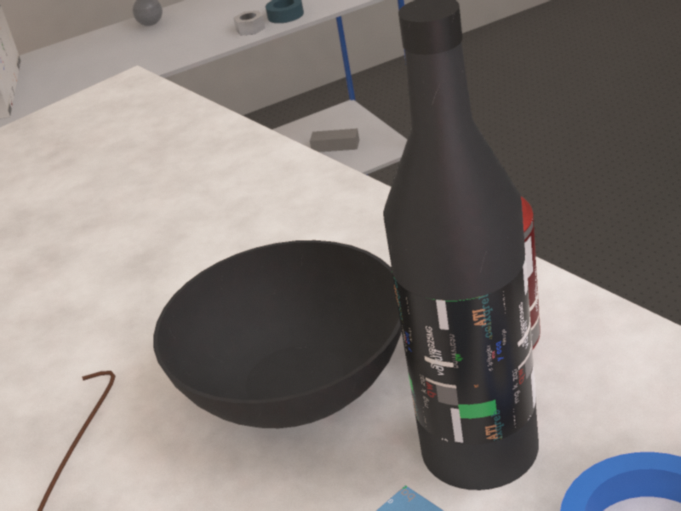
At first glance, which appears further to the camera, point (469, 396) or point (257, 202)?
point (257, 202)

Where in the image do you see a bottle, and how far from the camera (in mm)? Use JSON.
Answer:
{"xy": [459, 271], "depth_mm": 560}

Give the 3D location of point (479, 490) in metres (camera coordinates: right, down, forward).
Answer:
(0.086, 0.145, 0.657)

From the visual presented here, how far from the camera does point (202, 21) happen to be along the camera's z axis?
1595mm

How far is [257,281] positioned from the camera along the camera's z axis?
806mm

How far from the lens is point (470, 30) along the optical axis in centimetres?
339.0

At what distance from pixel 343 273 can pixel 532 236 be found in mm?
155

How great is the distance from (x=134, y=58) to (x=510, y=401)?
1.050 meters

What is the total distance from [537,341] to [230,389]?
222 mm

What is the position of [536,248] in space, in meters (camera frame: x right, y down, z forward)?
(0.441, -0.016, 2.381)

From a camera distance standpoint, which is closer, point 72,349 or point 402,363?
point 402,363

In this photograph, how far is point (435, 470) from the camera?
667 millimetres

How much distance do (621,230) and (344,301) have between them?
1.715m

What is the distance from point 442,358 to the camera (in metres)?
0.600

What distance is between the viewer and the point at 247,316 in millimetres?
802

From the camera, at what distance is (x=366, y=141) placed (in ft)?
5.816

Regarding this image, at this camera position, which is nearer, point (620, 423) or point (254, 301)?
point (620, 423)

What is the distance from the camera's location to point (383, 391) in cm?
74.4
